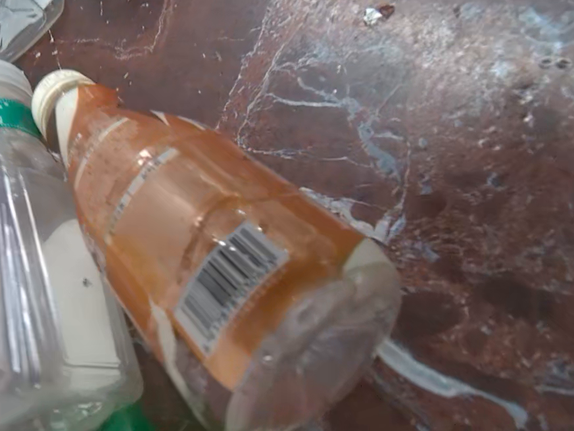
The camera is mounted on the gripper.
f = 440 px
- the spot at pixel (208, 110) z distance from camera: 18.3 centimetres
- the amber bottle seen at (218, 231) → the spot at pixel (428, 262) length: 7.3 centimetres
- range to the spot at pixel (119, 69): 20.5 centimetres
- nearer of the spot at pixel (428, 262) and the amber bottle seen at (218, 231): the amber bottle seen at (218, 231)
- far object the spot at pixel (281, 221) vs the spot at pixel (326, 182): the spot at pixel (326, 182)
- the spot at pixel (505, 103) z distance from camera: 15.1 centimetres
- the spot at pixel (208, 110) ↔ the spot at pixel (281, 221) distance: 10.0 centimetres
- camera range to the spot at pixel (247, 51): 18.4 centimetres
